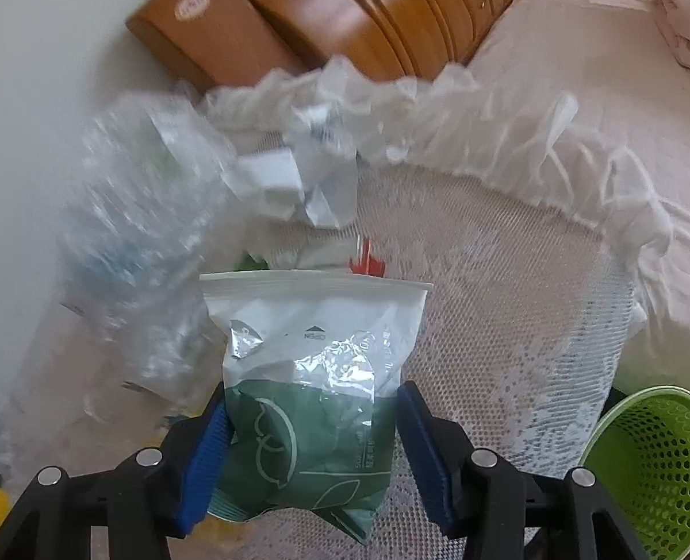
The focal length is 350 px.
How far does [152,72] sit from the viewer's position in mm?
427

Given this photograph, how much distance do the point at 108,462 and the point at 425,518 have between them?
9.94 inches

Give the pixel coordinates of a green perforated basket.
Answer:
[656, 458]

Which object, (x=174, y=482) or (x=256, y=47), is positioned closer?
(x=174, y=482)

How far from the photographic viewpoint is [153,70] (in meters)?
0.43

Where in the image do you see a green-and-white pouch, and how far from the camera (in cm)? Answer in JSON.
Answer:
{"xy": [317, 383], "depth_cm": 10.0}

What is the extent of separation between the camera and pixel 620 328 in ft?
0.49

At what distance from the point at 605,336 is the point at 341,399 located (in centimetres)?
14.5

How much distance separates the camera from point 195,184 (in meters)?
0.15

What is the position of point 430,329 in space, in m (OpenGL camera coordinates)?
(0.043, -0.024, -0.173)

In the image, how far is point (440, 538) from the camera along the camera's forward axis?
12.3 centimetres

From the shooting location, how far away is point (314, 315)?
0.373 ft

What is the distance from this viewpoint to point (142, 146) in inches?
5.44

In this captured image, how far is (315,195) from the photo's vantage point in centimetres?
23.1

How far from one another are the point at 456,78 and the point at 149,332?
262 millimetres

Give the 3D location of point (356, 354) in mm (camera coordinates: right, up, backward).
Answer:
(4, -23, -109)

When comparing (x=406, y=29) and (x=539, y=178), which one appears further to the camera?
(x=406, y=29)

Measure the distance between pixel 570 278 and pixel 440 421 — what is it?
0.12 meters

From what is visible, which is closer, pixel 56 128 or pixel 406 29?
pixel 56 128
